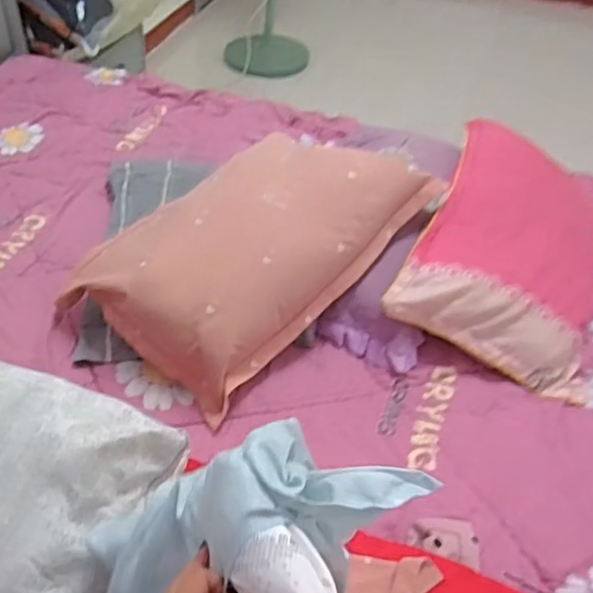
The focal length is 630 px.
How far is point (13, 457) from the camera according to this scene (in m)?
0.68

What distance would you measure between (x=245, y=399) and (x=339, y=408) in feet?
0.55

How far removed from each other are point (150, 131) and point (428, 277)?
92.0cm

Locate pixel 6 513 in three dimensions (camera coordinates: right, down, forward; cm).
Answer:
(-32.5, 24.1, 64.7)

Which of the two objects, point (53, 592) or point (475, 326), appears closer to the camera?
point (53, 592)

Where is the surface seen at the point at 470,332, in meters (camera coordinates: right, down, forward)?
(0.305, 0.072, 1.173)

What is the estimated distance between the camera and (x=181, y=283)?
1050mm

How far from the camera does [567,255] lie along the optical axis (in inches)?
49.89

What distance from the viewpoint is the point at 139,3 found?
7.124 ft

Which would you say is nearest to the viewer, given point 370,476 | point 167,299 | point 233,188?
point 370,476

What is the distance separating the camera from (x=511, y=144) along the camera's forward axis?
59.16 inches

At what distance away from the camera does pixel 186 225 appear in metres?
1.13

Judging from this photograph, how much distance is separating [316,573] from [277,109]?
61.96 inches

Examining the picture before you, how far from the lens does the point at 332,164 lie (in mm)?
1213

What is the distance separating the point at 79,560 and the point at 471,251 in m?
0.89

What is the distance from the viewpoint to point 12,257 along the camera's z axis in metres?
1.32

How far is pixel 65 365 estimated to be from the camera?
1.11m

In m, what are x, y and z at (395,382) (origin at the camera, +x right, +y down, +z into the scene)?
(0.177, 0.162, 1.163)

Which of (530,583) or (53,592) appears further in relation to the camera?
(530,583)

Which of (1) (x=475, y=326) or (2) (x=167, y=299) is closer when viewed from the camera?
(2) (x=167, y=299)

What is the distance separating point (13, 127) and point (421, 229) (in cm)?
108.7

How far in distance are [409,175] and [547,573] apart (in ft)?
2.38

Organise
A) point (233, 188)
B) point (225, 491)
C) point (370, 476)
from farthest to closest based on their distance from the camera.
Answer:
point (233, 188) → point (370, 476) → point (225, 491)
